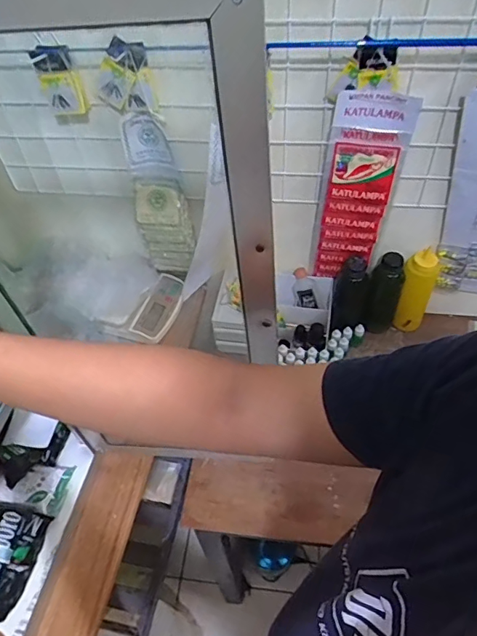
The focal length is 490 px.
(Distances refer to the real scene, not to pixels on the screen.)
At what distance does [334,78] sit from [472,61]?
17.5 cm

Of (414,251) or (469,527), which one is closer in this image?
(469,527)

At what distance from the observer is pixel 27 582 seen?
2.100ft

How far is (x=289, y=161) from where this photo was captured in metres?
0.79

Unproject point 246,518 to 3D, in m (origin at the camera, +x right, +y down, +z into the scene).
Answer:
(0.012, 0.328, 0.795)

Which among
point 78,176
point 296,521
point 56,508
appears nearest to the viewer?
point 56,508

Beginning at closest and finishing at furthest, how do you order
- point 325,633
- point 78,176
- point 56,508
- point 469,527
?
point 469,527 < point 325,633 < point 56,508 < point 78,176

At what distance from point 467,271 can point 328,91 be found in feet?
1.35

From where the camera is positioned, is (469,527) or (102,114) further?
(102,114)

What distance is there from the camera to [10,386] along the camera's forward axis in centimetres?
34.8

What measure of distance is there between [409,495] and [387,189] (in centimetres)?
58.2

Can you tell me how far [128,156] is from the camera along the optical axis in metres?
0.81

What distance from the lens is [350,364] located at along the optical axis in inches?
14.46

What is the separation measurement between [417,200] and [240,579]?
110.2 cm

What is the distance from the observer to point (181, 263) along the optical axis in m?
0.95

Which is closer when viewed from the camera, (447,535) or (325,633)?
(447,535)

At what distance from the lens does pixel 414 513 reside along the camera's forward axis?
0.934 ft

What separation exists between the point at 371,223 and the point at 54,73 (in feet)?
1.77

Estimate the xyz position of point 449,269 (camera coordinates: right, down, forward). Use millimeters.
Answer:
(386, -89, 891)

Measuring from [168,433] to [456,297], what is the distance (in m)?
0.75

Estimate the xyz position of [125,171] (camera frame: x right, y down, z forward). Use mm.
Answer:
(-194, -251, 832)

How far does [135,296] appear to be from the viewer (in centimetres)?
94.4

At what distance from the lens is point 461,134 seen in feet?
2.27
